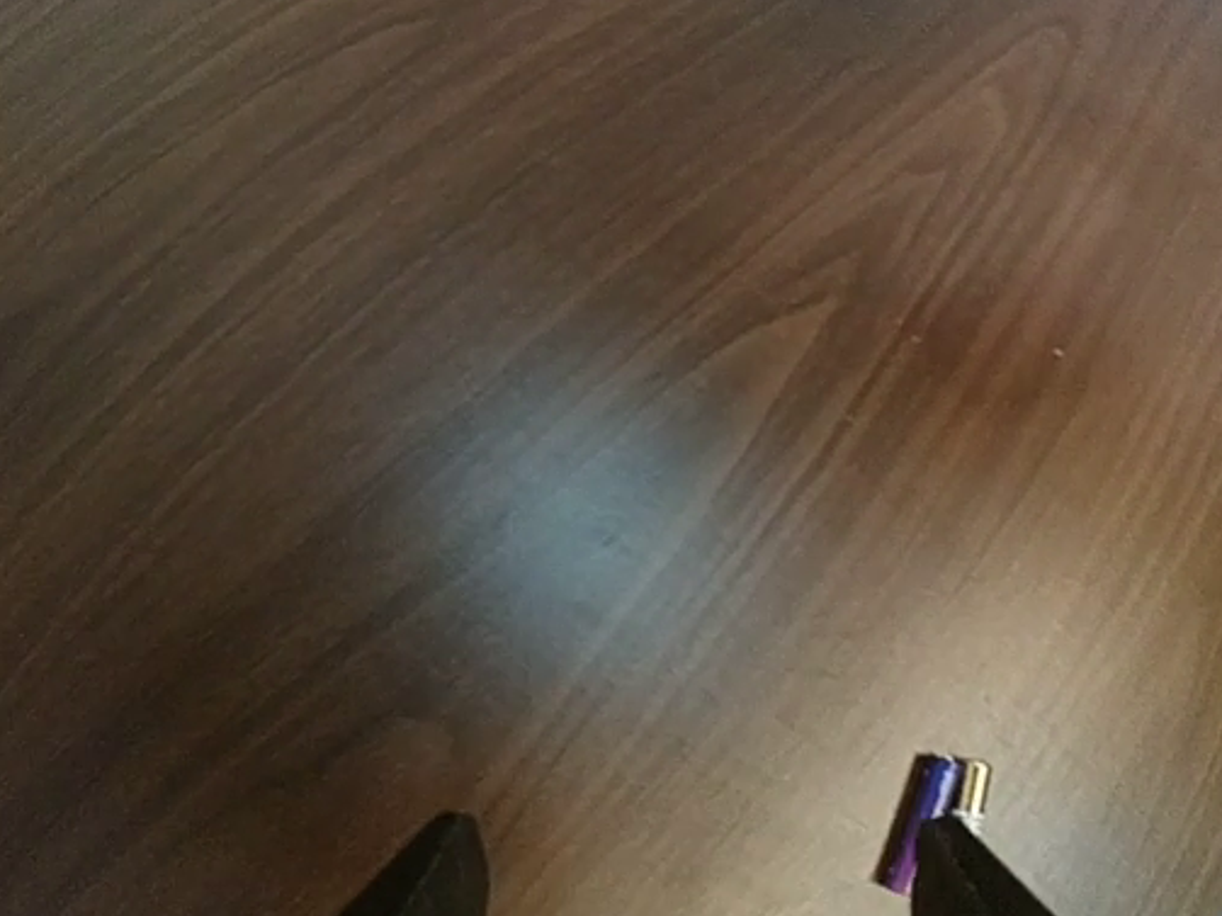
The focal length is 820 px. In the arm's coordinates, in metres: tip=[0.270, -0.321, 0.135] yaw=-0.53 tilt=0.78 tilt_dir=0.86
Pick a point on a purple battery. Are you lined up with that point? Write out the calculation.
Purple battery: pixel (936, 776)
Where the gripper would land if lowered vertically: (616, 780)
Gap right in the image ≈ 0.095 m
Gap up in the image ≈ -0.002 m
Image right, in the arm's axes = (cos(yaw), sin(yaw)) = (cos(-0.53), sin(-0.53)) = (0.863, -0.506)
Image up, in the arm's axes = (-sin(yaw), cos(yaw)) = (0.506, 0.863)
Move = gap right · image right + gap up · image up = 0.095 · (0.863, -0.506) + (-0.002) · (0.506, 0.863) = (0.081, -0.050) m
New position = tip + move = (0.270, -0.321) + (0.081, -0.050) = (0.351, -0.371) m
Length of the move = √(0.081² + (-0.050)²) = 0.095 m
Lined up (within 0.02 m)? 0.095 ≥ 0.02, so no
